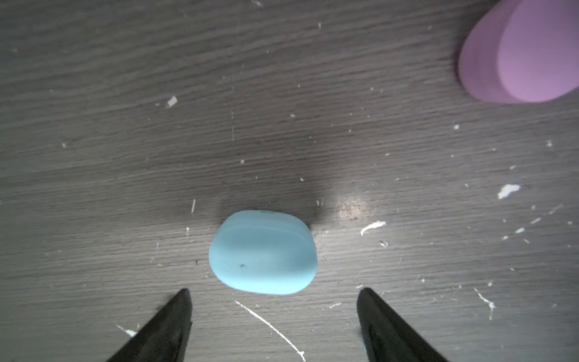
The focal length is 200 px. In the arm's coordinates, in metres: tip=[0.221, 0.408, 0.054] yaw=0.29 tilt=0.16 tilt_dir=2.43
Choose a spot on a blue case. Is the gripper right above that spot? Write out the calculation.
Blue case: pixel (262, 252)
Where the gripper would land: (282, 277)
Error right in the image: about -0.011 m
Error up in the image: about 0.014 m
Image right, in the arm's axes = (cos(yaw), sin(yaw)) = (cos(0.29), sin(0.29)) = (0.958, 0.286)
Image up, in the arm's axes = (-sin(yaw), cos(yaw)) = (-0.286, 0.958)
Move = error right * image right + error up * image up = -0.011 * (0.958, 0.286) + 0.014 * (-0.286, 0.958) = (-0.015, 0.010) m
New position = tip + move = (0.221, 0.408) + (-0.015, 0.010) = (0.206, 0.418) m
Length of the move = sqrt((-0.015)^2 + 0.010^2) = 0.018 m
Lined up (within 0.02 m)? 0.018 < 0.02, so yes
